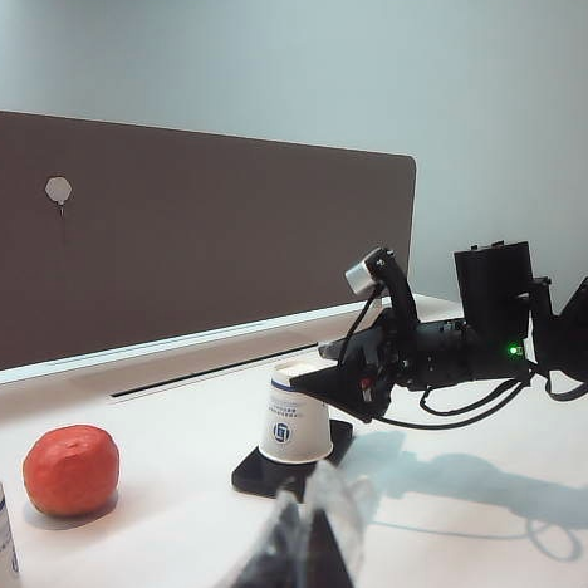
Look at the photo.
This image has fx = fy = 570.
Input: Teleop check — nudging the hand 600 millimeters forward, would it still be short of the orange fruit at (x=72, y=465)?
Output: no
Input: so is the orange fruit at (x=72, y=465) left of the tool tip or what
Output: yes
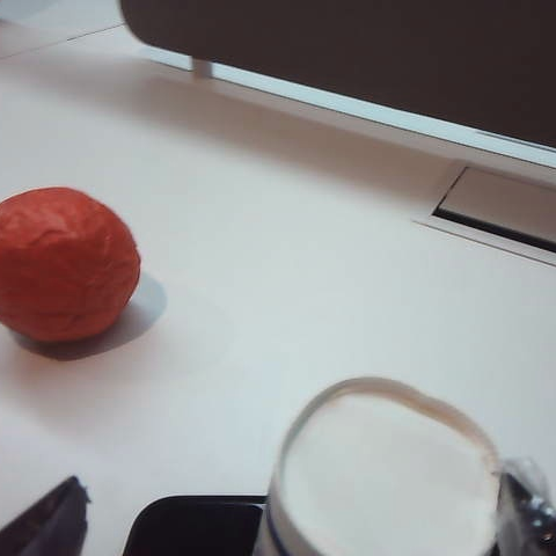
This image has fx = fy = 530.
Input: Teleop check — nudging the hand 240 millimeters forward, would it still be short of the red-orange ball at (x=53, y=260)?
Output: no
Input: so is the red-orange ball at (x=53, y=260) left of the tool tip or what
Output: yes
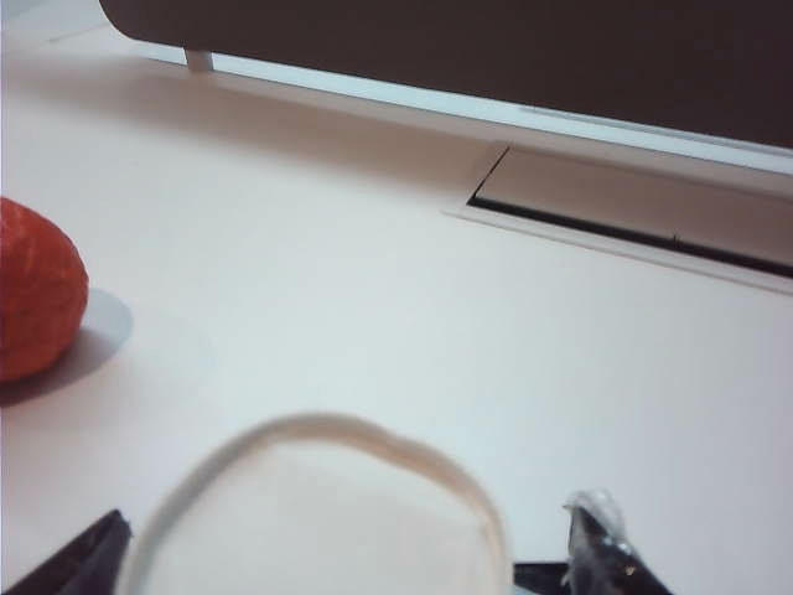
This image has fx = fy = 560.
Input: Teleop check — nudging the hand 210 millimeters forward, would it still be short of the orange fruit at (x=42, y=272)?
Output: no
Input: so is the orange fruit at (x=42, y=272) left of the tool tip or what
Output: yes
